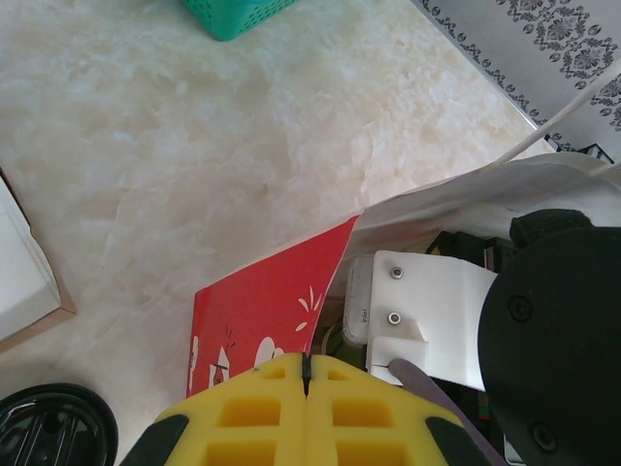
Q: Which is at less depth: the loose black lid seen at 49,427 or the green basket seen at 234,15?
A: The loose black lid.
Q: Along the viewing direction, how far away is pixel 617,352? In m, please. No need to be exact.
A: 0.07 m.
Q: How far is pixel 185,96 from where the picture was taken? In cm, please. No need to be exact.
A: 38 cm.
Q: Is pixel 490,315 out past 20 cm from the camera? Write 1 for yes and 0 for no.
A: 0
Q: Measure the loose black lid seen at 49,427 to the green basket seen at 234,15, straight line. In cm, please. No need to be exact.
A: 37 cm.
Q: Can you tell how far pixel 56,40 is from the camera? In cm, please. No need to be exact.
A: 35 cm.
